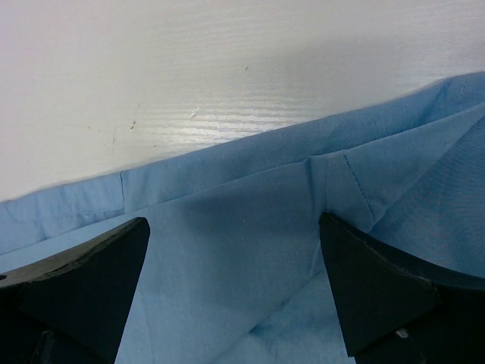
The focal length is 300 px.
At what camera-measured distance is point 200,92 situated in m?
0.16

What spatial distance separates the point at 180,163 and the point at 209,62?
5.9 cm

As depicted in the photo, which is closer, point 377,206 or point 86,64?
point 377,206

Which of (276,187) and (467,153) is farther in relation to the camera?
(276,187)

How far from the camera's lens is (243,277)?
0.17 meters

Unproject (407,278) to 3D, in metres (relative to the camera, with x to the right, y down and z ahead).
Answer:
(0.039, 0.023, 0.071)

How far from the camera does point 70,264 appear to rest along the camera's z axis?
8.7cm

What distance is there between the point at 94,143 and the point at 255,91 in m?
0.11

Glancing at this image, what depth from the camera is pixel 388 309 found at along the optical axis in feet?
0.26

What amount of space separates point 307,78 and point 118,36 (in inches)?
4.39

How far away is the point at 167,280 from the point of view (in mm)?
191

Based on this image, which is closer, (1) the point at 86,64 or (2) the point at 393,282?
(2) the point at 393,282

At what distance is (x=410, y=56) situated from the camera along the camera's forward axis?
12.5 cm

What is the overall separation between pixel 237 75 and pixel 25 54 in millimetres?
152

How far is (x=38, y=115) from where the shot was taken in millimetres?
205

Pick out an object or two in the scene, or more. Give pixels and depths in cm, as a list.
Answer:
- blue shirt (251,227): 16.7 cm

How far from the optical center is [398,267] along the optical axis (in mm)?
81

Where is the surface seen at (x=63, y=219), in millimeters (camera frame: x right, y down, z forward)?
(-127, 25, 209)
